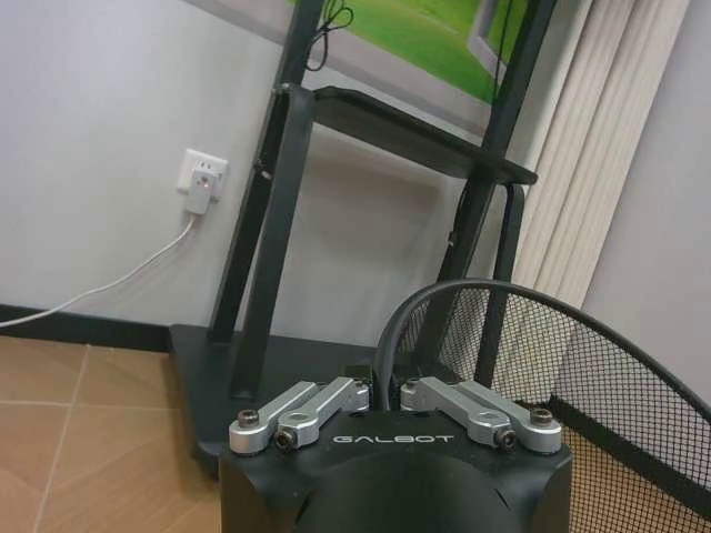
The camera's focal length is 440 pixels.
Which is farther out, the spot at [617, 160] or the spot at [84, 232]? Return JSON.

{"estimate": "spot at [617, 160]"}

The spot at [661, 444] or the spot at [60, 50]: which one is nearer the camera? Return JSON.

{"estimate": "spot at [60, 50]"}

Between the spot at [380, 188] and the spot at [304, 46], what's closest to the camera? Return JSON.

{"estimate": "spot at [304, 46]"}

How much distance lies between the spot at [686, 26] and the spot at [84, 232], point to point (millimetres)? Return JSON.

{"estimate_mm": 1569}

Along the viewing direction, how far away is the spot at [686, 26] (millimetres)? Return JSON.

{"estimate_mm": 1175}

